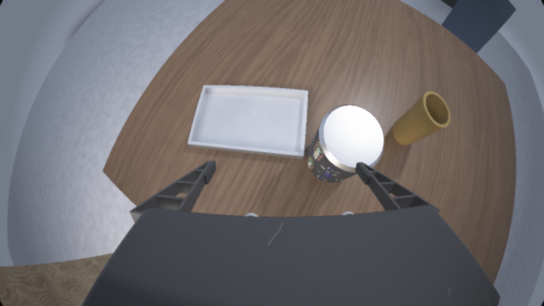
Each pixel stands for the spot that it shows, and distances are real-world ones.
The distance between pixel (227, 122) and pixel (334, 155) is 192 millimetres.
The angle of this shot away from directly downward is 15°.
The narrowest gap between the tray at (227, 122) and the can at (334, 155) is 6 millimetres.
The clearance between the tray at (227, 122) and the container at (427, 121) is 158 millimetres.
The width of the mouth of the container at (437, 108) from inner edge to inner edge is 48 millimetres.
